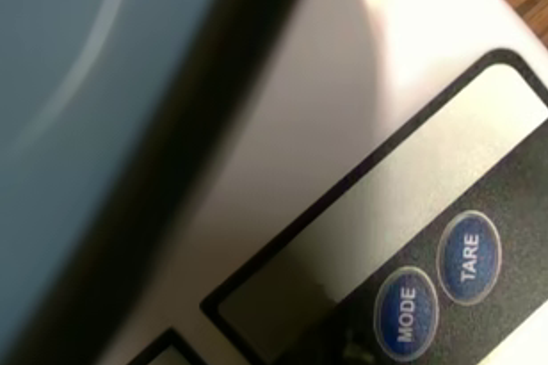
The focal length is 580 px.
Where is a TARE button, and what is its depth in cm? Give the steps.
Pixel: (470, 241)
Opposite edges: (469, 210), (469, 303)
Size in pixels = 303 - 210 = 93 px
True size ≈ 1.6 cm
Depth = focal length * true size / size in pixels = 580 * 1.6 / 93 = 10.0 cm
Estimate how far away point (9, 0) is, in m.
0.097
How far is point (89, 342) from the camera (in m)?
0.095
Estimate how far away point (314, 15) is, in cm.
9.8
